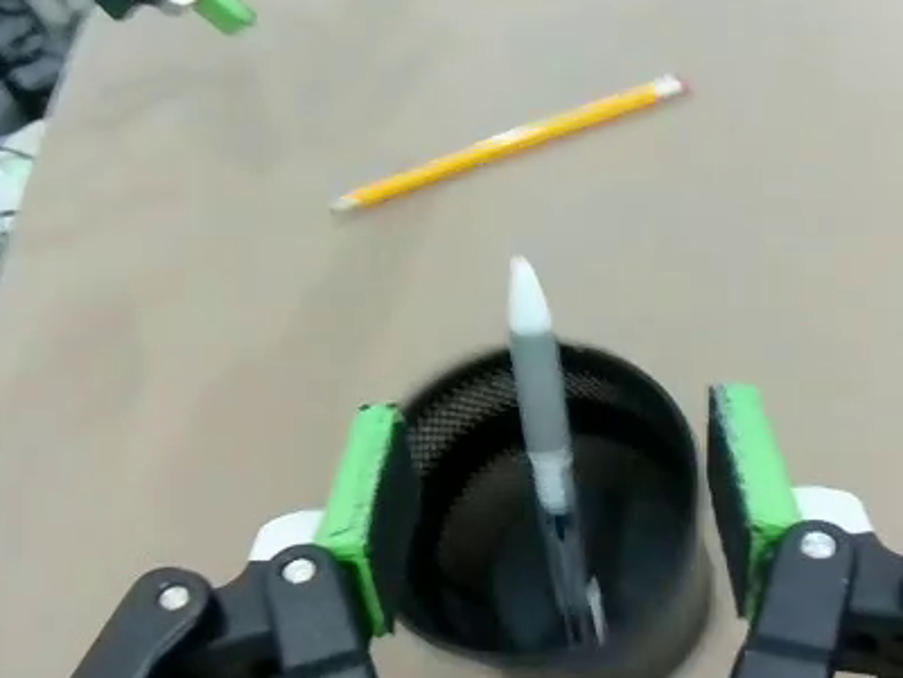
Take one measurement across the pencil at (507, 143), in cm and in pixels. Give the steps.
True span ≈ 18.0 cm
Opposite edges: (332, 207), (682, 81)
Span in pixels = √((682 − 332)² + (207 − 81)²) = 372 px
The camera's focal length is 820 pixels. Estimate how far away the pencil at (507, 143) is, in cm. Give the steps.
Depth = focal length × true span ÷ span in pixels = 820 × 18.0 ÷ 372 = 39.7 cm
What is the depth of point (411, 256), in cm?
36.3
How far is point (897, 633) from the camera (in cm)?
9.1
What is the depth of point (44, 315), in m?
0.39
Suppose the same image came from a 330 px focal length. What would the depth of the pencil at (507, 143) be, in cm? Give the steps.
Depth = focal length × true span ÷ span in pixels = 330 × 18.0 ÷ 372 = 16.0 cm
